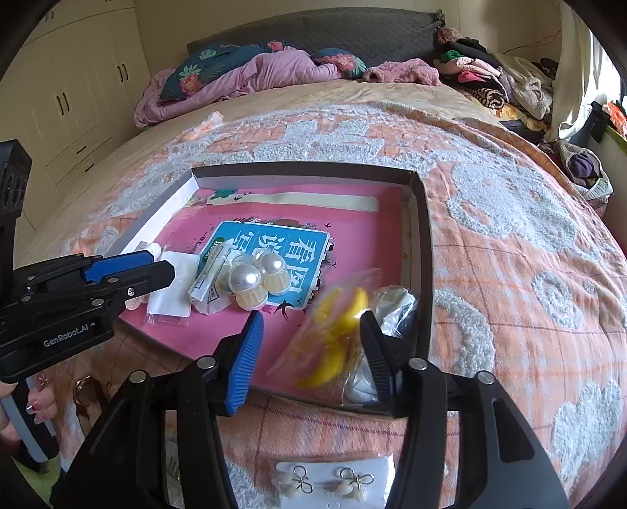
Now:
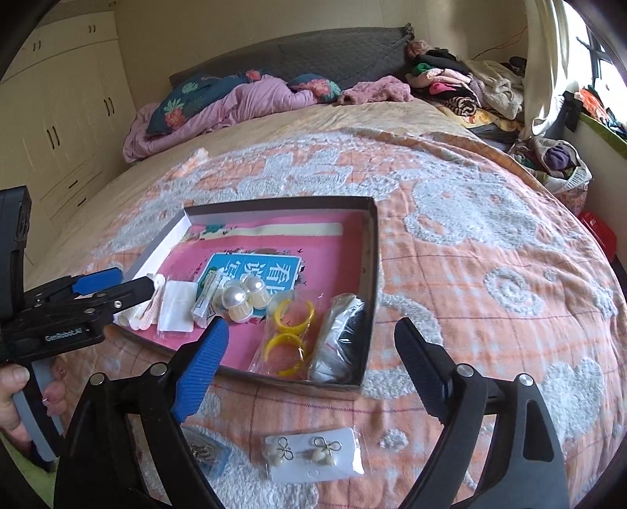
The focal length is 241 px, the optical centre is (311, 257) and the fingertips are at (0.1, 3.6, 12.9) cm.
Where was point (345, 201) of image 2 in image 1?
[382, 172]
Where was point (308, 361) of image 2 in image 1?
[344, 371]
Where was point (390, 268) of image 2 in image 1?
[435, 256]
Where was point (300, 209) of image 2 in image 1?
[328, 177]
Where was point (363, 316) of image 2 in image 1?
[415, 317]
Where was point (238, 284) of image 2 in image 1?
[251, 261]
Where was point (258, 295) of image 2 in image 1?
[276, 277]
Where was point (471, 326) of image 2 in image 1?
[522, 336]
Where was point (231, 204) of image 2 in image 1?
[247, 166]
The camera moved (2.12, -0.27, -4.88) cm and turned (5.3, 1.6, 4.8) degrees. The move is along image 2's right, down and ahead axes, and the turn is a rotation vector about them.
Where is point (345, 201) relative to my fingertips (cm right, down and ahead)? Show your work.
In image 1: (382, 172)
Lens distortion: too large to triangulate
Depth ≈ 29.6 cm
Right of the camera = (x - centre x) * depth / focal length = (345 - 311) * 29.6 / 241 = 4.2 cm
Down from the camera = (y - centre y) * depth / focal length = (201 - 257) * 29.6 / 241 = -6.9 cm
Offset = (right, down, depth) - fingertips = (4.2, -6.9, 29.6) - (0.1, 3.6, 12.9) = (4.1, -10.5, 16.7) cm
If I closed now, would that point be between the fingertips? no
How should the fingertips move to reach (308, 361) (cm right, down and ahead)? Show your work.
In image 1: (344, 371)
Lens distortion: small
With the camera's turn undone = (344, 371) rotated by (-5.3, -1.6, -4.8) degrees = (349, 396)
Disparity in x = 349 - 308 = 41 px
Pixels from centre = 349 - 311 = 38 px
Depth = (focal length * move right - pixels from centre * move ahead) / disparity = (241 * 2.12 - 38 * (-4.88)) / 41 = (510.92 - (-185.44)) / 41 = 696.36 / 41 = 17.0 cm
Right of the camera ≈ -0.3 cm
Down from the camera ≈ 7.9 cm
Offset = (right, down, depth) - fingertips = (-0.3, 7.9, 17.0) - (0.1, 3.6, 12.9) = (-0.4, 4.3, 4.1) cm
If I closed now, would that point be between the fingertips? no
